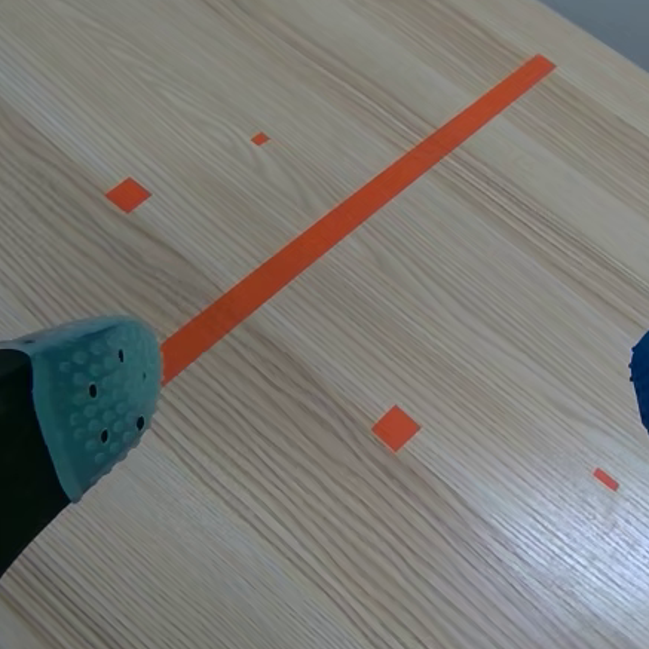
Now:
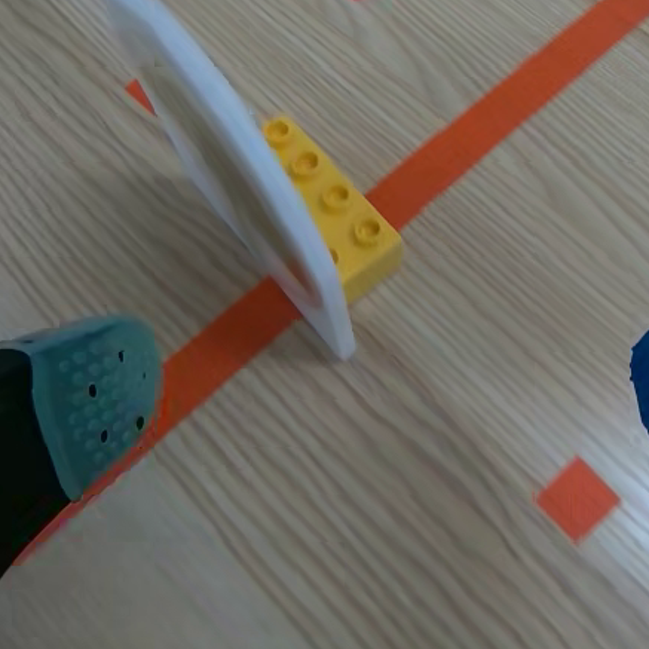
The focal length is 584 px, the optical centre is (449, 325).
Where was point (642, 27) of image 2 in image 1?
[433, 168]
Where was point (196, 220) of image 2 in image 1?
[158, 277]
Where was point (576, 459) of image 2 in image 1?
[395, 407]
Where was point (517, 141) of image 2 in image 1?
[359, 232]
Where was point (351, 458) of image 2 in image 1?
[262, 412]
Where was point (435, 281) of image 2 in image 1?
[311, 312]
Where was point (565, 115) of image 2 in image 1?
[388, 217]
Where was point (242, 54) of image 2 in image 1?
[184, 176]
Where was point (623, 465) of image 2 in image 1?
[421, 409]
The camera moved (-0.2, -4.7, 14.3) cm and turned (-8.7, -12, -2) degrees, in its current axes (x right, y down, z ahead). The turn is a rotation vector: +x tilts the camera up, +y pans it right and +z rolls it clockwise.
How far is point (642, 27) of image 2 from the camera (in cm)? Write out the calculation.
In image 1: (433, 168)
Lens distortion: small
Without the rotation = (433, 168) rotated by (8.7, 12, 2) degrees = (567, 66)
Parallax in x = 567 − 642 = -75 px
Pixels from centre = 567 − 449 = 118 px
Depth = (focal length × move right − pixels from centre × move ahead) / parallax = (584 × (-0.2) − 118 × 14.3) / (-75) = (-116.8 − 1687.4) / (-75) = -1804.2 / (-75) = 24.1 cm
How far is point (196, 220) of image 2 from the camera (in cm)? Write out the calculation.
In image 1: (158, 277)
Lens distortion: small
Without the rotation = (158, 277) rotated by (8.7, 12, 2) degrees = (296, 185)
Parallax in x = 296 − 196 = 100 px
Pixels from centre = 296 − 449 = -153 px
Depth = (focal length × move right − pixels from centre × move ahead) / parallax = (584 × (-0.2) − (-153) × 14.3) / 100 = (-116.8 − (-2187.9)) / 100 = 2071.1 / 100 = 20.7 cm
